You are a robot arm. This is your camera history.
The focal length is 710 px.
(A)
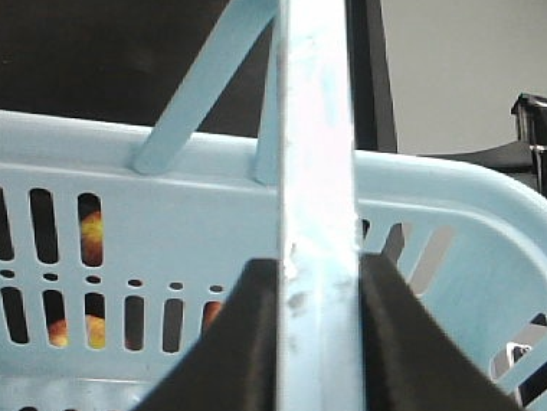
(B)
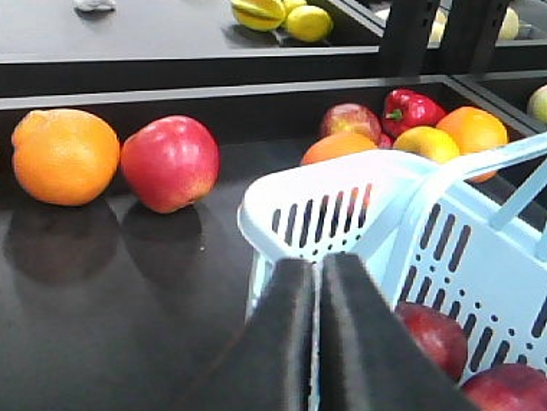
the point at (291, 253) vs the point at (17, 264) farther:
The point at (17, 264)
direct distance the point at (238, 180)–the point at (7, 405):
36.6 cm
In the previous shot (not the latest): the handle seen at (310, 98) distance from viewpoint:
13.8 cm
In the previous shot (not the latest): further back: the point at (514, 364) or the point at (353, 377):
The point at (514, 364)
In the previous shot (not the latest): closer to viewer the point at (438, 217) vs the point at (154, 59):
The point at (438, 217)
